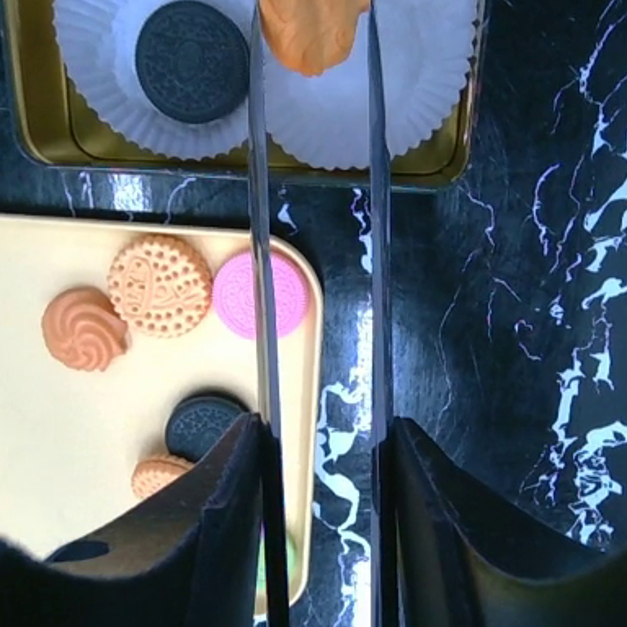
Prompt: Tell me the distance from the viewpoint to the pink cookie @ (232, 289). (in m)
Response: The pink cookie @ (232, 289) sits about 0.296 meters away.

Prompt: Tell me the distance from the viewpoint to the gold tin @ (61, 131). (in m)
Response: The gold tin @ (61, 131) sits about 0.270 meters away.

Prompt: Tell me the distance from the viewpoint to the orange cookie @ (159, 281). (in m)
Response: The orange cookie @ (159, 281) sits about 0.293 meters away.

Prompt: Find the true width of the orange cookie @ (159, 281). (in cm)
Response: That'd be about 4.8 centimeters.

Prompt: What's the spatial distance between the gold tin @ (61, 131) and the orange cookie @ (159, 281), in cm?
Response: Best guess: 7.5 centimeters.

